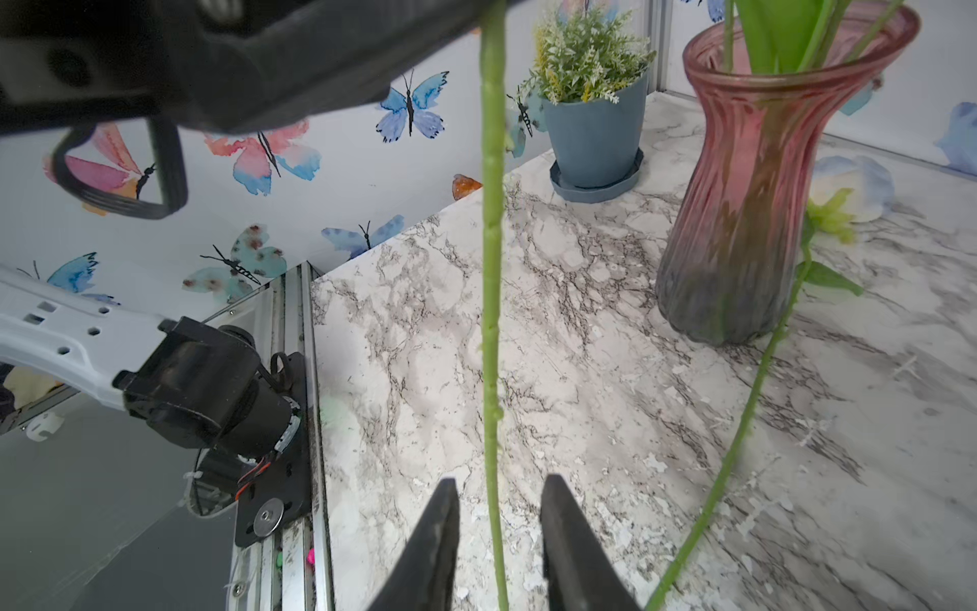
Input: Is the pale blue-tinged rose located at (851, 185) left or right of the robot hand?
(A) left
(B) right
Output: (B) right
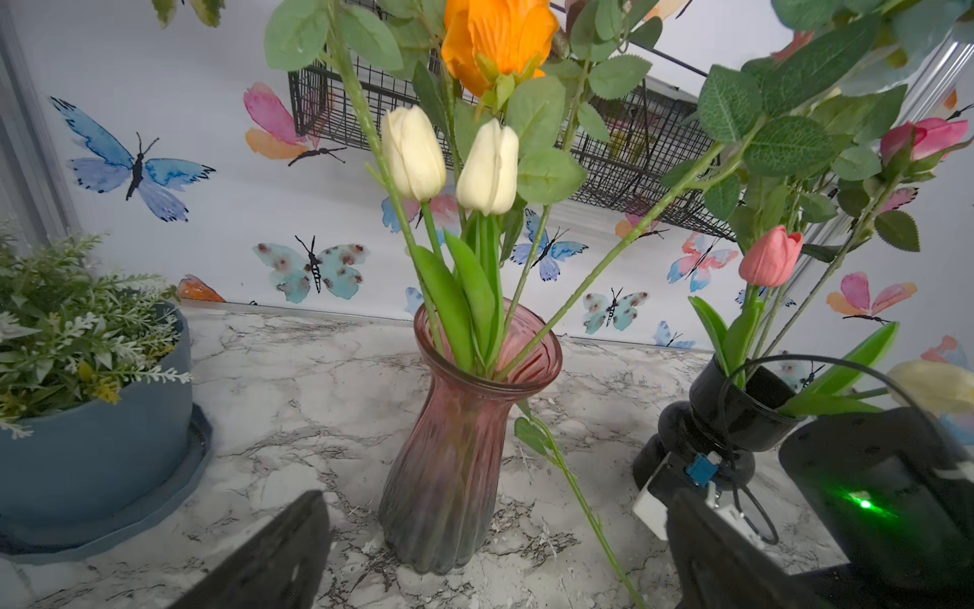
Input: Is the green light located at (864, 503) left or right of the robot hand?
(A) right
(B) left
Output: (A) right
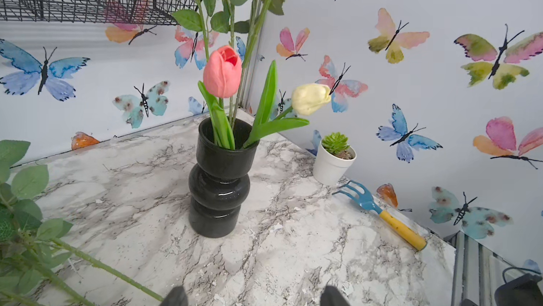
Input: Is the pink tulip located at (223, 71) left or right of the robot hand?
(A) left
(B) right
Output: (A) left
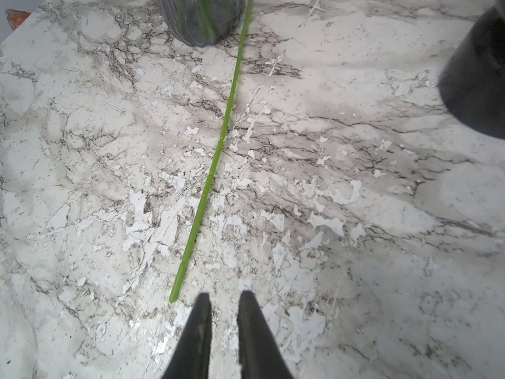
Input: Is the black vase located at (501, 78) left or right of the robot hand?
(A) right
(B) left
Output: (A) right
